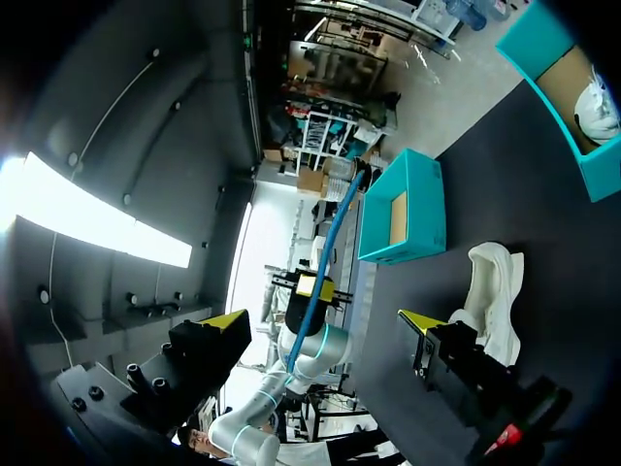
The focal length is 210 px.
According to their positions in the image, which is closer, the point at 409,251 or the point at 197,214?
the point at 409,251

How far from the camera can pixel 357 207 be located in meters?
1.528

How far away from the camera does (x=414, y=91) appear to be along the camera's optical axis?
218.5cm

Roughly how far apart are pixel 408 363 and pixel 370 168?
156.5 centimetres

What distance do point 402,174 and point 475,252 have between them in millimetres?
476

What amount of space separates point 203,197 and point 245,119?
189.4 centimetres

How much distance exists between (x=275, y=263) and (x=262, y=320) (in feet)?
10.882

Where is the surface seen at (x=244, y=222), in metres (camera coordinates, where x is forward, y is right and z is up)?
(4.751, -1.965, 0.403)

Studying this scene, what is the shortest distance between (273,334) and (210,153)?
3.790 meters

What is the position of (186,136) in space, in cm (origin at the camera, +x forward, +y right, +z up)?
(248.4, -225.5, 169.1)

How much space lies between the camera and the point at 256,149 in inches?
185.50

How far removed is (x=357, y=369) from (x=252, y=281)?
4189 millimetres

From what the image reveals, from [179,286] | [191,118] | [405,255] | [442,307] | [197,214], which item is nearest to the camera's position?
[442,307]

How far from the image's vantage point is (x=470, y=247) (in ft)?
1.322

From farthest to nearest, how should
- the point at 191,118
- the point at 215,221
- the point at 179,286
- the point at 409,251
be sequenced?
the point at 215,221
the point at 179,286
the point at 191,118
the point at 409,251

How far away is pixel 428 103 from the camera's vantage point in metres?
1.853

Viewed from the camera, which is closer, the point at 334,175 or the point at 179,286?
the point at 334,175

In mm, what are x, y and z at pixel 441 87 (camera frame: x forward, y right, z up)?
(1558, 1338, 1729)

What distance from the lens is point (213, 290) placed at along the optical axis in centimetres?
435.7

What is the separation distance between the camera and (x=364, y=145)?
139.80 inches

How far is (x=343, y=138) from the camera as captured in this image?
3411 mm

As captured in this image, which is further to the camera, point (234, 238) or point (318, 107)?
point (234, 238)

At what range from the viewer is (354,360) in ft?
3.070
